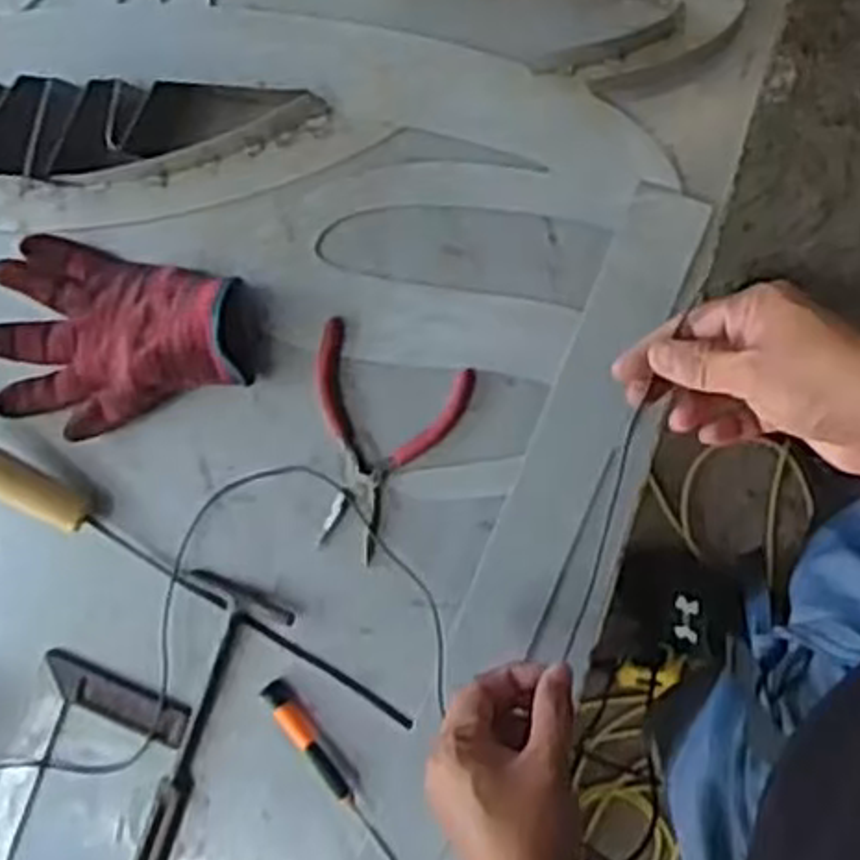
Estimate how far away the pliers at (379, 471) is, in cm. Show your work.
Edges: (329, 318), (329, 542)
Actual size across the line of sight: about 14.9 cm
Size in pixels = 542 - 318 = 224 px
Focal length: about 1210 px
Distance = focal length * actual size / size in pixels = 1210 * 14.9 / 224 = 80.5 cm
